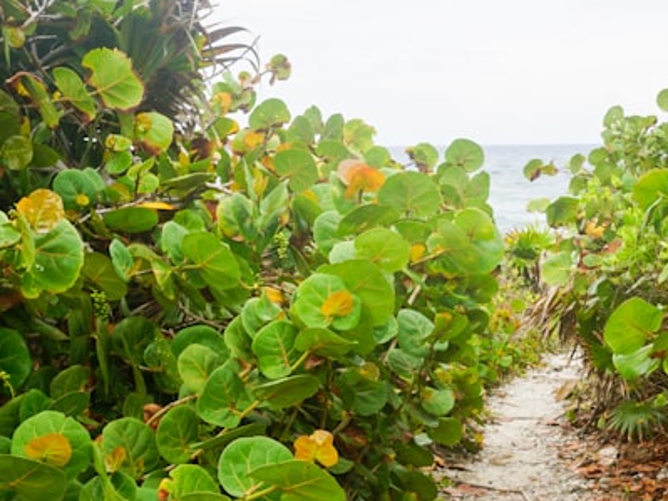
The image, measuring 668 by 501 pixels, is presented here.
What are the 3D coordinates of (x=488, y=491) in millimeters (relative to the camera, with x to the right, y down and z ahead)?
(754, 1171, 3822)

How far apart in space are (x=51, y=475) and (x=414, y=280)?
1142 millimetres

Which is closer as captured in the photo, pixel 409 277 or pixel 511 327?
pixel 409 277

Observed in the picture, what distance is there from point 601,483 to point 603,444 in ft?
1.94

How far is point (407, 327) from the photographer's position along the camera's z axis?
6.27ft

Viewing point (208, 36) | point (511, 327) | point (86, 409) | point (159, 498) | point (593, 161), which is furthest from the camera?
point (511, 327)

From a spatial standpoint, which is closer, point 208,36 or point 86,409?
point 86,409

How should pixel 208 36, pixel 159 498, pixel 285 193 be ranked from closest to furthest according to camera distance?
1. pixel 159 498
2. pixel 285 193
3. pixel 208 36

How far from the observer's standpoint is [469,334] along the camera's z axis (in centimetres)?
256

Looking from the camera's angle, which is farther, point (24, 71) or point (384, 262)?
point (24, 71)

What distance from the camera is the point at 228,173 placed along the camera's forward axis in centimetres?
224

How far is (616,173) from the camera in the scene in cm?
479

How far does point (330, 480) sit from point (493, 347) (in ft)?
14.3

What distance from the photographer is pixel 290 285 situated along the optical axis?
214cm

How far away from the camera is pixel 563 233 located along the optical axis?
174 inches

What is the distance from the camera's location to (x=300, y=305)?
149cm

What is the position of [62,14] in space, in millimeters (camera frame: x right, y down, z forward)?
(-633, -561, 2080)

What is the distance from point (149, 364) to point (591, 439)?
343cm

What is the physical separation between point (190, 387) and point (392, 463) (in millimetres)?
805

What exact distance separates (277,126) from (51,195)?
3.98 feet

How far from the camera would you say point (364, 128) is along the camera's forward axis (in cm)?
286

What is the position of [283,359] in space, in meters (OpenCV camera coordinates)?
(-0.09, 0.20, 1.51)

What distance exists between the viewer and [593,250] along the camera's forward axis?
393cm
